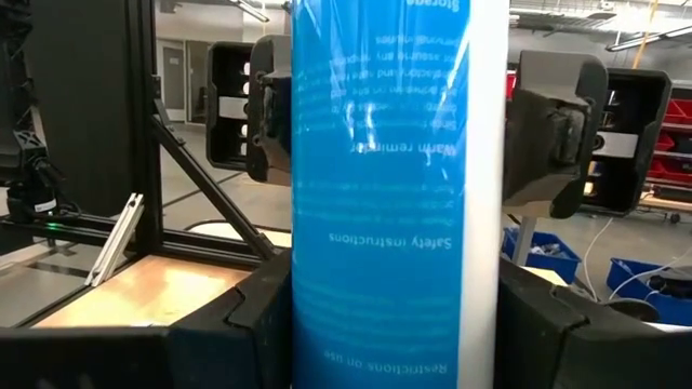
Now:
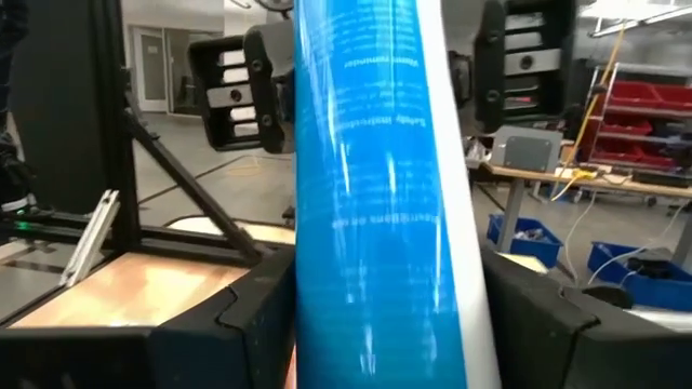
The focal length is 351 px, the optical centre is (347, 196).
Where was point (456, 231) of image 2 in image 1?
moved
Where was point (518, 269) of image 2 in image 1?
on the gripper
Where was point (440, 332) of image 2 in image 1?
moved
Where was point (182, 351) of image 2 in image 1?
on the gripper
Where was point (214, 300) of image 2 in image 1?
on the gripper
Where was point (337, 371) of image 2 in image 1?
moved
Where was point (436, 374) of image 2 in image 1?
moved
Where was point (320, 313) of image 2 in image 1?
moved
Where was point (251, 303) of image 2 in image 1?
on the gripper
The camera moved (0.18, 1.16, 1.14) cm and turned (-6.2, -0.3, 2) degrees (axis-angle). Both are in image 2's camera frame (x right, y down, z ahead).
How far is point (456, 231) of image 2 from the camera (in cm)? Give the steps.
Match in image 1: it moved, so can't triangulate
Estimated depth: about 7.3 cm
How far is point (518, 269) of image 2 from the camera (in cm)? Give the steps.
Match in image 1: it moves with the camera, so can't triangulate
Estimated depth: about 8.3 cm
